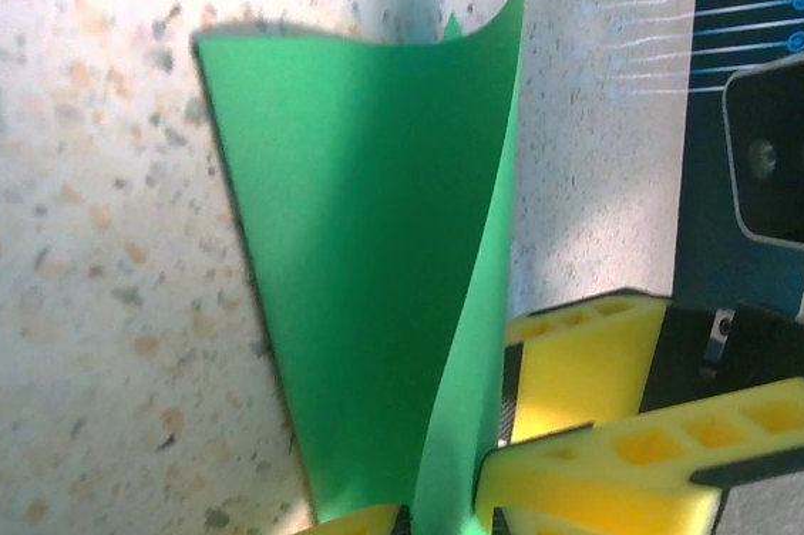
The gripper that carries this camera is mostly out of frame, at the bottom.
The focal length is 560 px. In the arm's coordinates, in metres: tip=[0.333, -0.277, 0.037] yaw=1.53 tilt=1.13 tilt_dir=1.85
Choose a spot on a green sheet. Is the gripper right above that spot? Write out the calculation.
Green sheet: at (369, 152)
Where the gripper would land: (434, 528)
Error right in the image ≈ 0.006 m (as if seen from straight overhead; perspective puts the point's pixel left of the landing spot)
Error up in the image ≈ 0.063 m
Image right, in the arm's axes = (cos(yaw), sin(yaw)) = (cos(1.53), sin(1.53)) = (0.041, 0.999)
Image up, in the arm's axes = (-sin(yaw), cos(yaw)) = (-0.999, 0.041)
Move = error right × image right + error up × image up = 0.006 × (0.041, 0.999) + 0.063 × (-0.999, 0.041) = (-0.063, 0.009) m
Target = tip + move = (0.333, -0.277) + (-0.063, 0.009) = (0.270, -0.268) m
Length of the move = √((-0.063)² + 0.009²) = 0.064 m
Lined up (within 0.02 m)? 0.064 ≥ 0.02, so no
